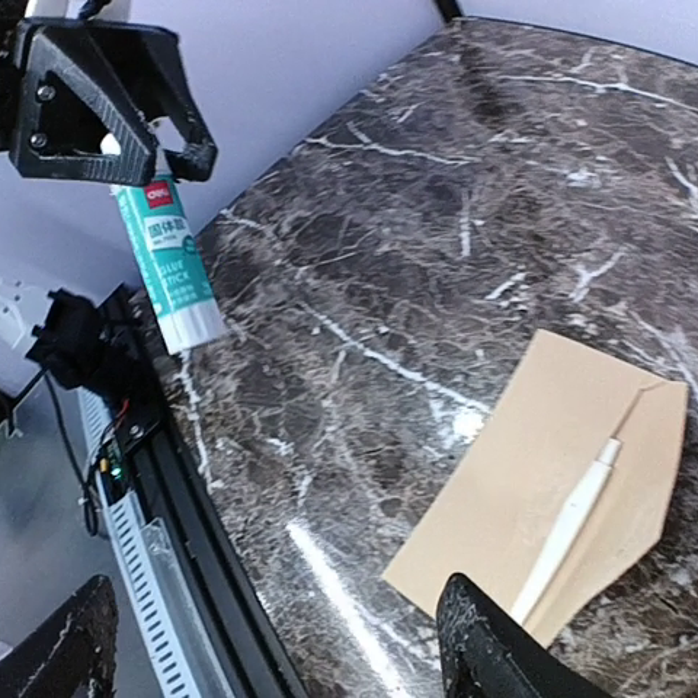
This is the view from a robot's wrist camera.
**Is the envelope at pixel (569, 396) leftward or rightward of the gripper?**
right

**Estimate the straight-line distance from the gripper tips to the glue tube at pixel (167, 258).**
12.1 centimeters

**How far should the end effector advance along its axis to be level with the envelope at pixel (569, 396)?**
20.1 centimeters

